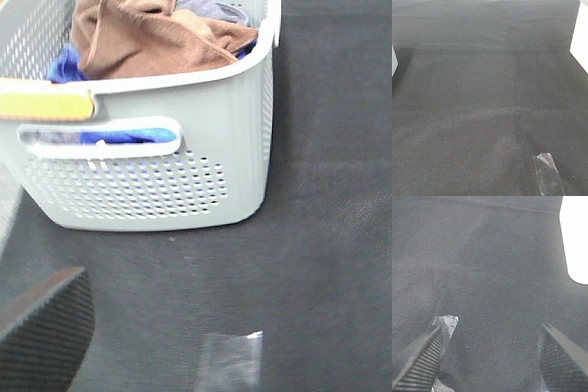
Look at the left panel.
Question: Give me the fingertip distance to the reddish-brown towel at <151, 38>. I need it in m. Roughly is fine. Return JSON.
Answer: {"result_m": 0.40}

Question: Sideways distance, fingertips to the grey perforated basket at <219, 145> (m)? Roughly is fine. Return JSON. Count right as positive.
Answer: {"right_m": -0.03}

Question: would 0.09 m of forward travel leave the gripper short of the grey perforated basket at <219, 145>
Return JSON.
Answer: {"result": true}

